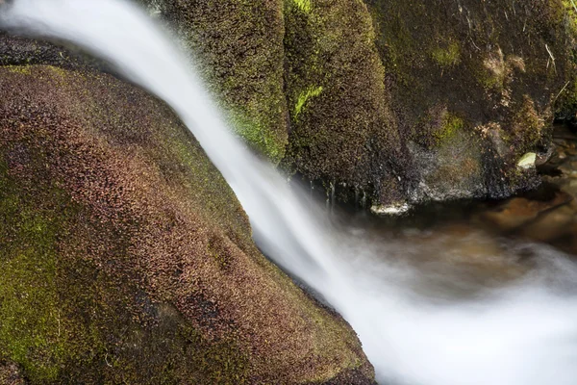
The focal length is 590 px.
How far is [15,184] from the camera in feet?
13.5

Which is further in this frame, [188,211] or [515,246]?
[515,246]

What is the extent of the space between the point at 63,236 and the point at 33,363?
0.89 metres

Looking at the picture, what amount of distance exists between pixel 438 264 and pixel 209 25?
4.00 m

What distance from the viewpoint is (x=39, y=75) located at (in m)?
4.62

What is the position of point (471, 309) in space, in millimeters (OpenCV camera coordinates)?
(2128, 1357, 6824)

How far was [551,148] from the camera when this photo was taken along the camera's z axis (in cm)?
934

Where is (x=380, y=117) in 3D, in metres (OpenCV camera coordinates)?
(1.18, -0.96, 7.56)

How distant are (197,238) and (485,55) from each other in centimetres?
570

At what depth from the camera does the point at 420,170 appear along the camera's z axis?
802cm

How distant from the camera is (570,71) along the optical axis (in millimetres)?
9477

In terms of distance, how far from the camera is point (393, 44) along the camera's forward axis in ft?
25.2

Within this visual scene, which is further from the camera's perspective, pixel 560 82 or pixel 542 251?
pixel 560 82

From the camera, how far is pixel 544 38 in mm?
9117

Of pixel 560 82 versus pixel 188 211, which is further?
pixel 560 82

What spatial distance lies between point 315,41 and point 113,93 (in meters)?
2.82

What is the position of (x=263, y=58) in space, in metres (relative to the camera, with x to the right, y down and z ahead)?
(-0.27, -1.50, 6.57)

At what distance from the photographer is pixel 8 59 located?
16.4 ft

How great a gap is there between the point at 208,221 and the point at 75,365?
57.3 inches

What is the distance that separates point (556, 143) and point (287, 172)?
4.92m

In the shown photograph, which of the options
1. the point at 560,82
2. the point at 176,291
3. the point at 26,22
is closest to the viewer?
the point at 176,291

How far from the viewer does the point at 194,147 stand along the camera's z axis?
18.4 feet

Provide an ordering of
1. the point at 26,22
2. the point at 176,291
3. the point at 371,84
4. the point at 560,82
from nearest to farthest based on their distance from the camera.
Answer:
the point at 176,291 < the point at 26,22 < the point at 371,84 < the point at 560,82
